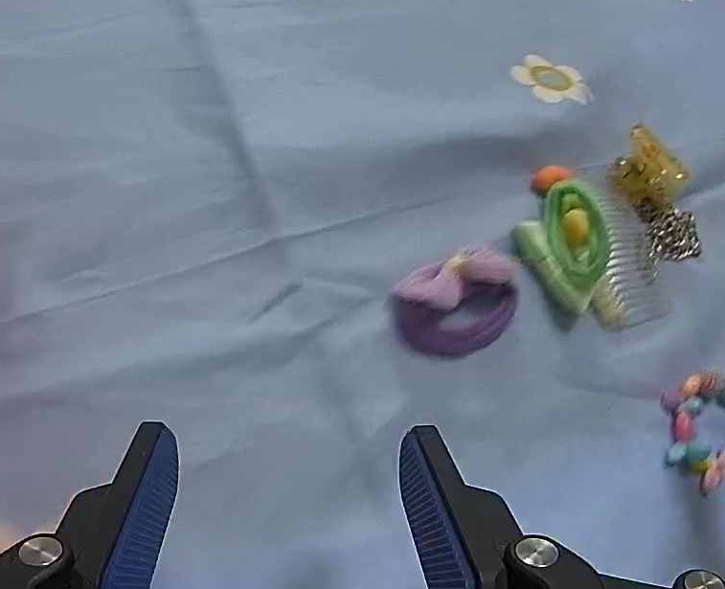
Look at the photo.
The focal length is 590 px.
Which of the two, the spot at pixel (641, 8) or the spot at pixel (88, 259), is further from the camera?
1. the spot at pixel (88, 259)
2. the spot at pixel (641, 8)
2. the spot at pixel (641, 8)
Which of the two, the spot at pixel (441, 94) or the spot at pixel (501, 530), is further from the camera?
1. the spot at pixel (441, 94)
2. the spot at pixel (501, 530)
1. the spot at pixel (441, 94)
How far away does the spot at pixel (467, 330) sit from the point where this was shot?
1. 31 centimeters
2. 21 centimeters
2. 21 centimeters
